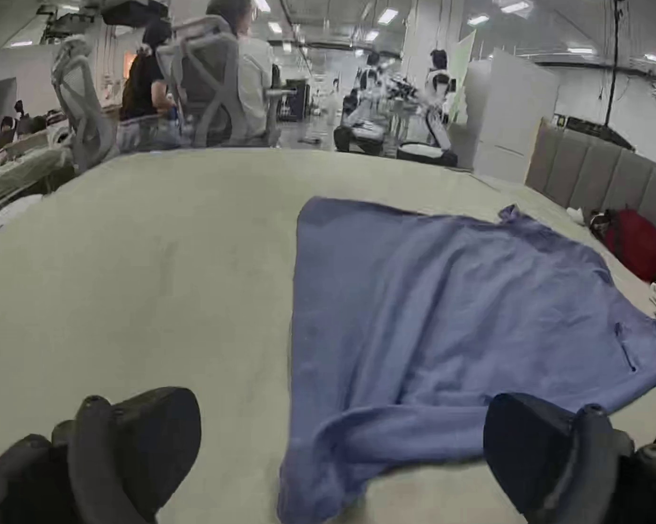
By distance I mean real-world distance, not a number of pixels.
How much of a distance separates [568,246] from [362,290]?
562 millimetres

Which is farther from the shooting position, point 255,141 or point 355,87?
point 355,87

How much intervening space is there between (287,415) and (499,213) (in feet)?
2.284

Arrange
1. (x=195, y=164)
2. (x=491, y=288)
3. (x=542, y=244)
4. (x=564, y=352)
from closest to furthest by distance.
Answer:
(x=564, y=352), (x=491, y=288), (x=542, y=244), (x=195, y=164)

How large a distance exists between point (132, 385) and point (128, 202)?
48.6 cm

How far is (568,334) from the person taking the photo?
9.98 inches

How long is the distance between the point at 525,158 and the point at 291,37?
638.7cm

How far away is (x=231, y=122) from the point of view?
1.168m

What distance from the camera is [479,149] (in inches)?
109.73

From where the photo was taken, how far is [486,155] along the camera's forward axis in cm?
280.5

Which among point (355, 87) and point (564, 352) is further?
point (355, 87)

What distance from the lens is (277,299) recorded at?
28.7cm

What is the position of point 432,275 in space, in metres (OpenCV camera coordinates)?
(0.135, 0.018, 0.331)

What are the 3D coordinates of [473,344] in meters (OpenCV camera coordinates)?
(0.153, 0.087, 0.248)

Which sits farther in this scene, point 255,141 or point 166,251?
point 255,141

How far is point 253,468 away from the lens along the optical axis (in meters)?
0.143

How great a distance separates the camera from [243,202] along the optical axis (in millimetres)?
512

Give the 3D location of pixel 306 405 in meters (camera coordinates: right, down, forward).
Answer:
(-0.017, 0.110, 0.187)

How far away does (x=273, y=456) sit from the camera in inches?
6.00

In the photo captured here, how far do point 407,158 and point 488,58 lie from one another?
5.716 feet

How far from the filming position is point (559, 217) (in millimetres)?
746

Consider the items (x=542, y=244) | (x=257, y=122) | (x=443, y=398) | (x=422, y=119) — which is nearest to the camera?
(x=443, y=398)

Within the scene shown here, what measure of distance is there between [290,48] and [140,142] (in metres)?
6.609
